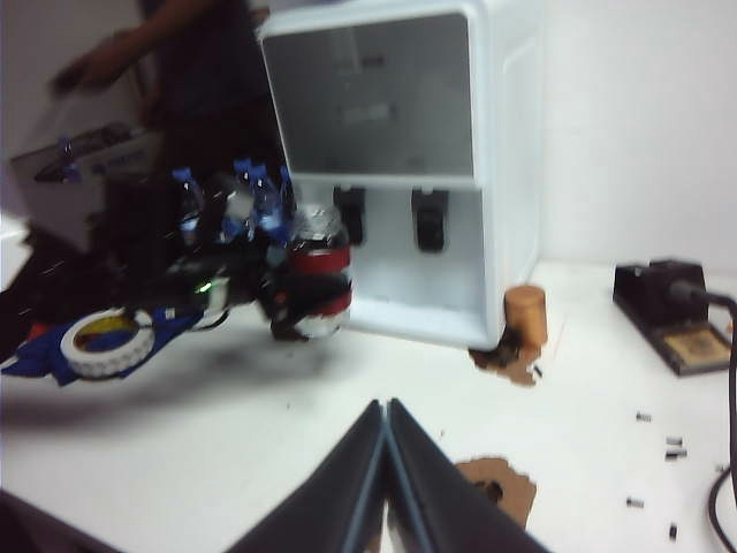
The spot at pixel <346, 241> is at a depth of 0.521 meters.
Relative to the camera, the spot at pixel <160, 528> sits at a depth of 0.479 meters.
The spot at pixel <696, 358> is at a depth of 0.554 meters.
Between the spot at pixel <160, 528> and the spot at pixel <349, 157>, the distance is 0.405 meters.
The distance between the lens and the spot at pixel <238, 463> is 0.533 meters.
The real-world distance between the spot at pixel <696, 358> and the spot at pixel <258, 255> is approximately 0.464 meters.
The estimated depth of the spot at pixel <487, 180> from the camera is 0.527 meters.
